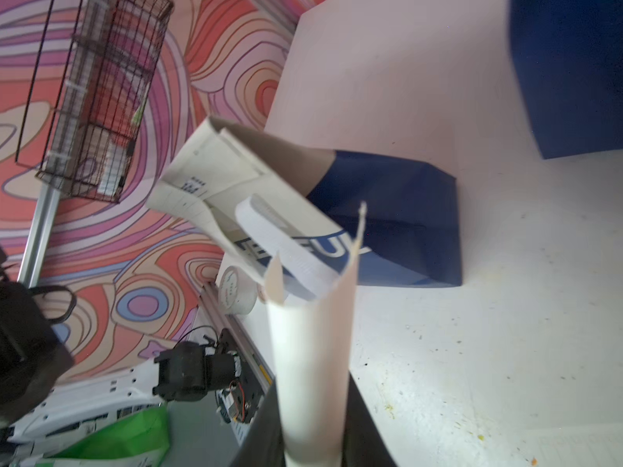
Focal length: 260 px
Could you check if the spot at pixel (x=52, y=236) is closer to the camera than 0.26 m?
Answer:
no
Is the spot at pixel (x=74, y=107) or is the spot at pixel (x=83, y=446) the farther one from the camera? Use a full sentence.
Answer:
Ranking the spot at pixel (x=74, y=107) and the spot at pixel (x=83, y=446) by depth, the farther comes out as the spot at pixel (x=83, y=446).
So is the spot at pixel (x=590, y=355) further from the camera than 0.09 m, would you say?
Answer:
yes
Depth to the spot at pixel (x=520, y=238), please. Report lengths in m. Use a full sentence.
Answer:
From the viewpoint of this photo, the spot at pixel (x=520, y=238) is 0.243 m away.
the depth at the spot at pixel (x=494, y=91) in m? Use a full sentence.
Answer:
The spot at pixel (x=494, y=91) is at a depth of 0.286 m.
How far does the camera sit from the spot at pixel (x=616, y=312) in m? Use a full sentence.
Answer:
The camera sees the spot at pixel (x=616, y=312) at a depth of 0.191 m.
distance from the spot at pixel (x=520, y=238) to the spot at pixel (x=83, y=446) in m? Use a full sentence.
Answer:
The straight-line distance between the spot at pixel (x=520, y=238) and the spot at pixel (x=83, y=446) is 0.971 m.
